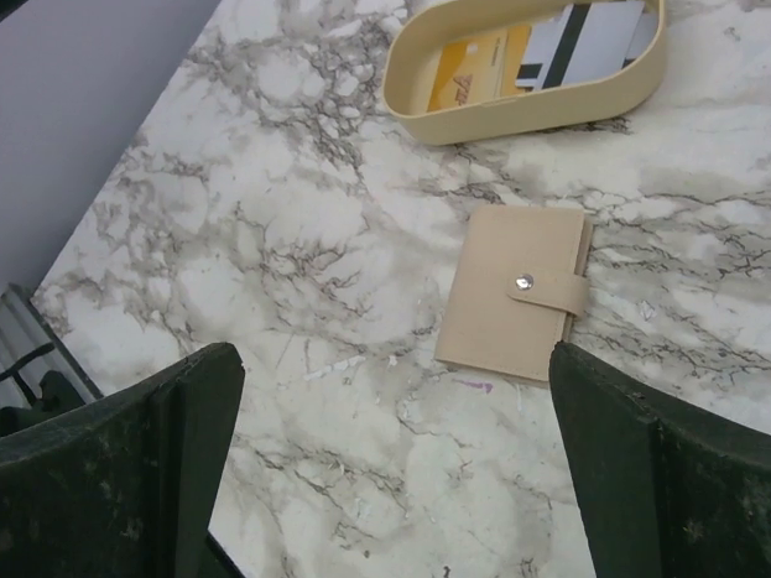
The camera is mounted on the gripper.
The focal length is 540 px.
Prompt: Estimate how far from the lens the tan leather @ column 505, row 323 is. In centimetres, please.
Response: 31.6 cm.

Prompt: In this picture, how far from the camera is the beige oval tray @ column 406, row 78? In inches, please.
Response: 16.2 in.

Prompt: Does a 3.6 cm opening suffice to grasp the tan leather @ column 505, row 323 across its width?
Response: No.

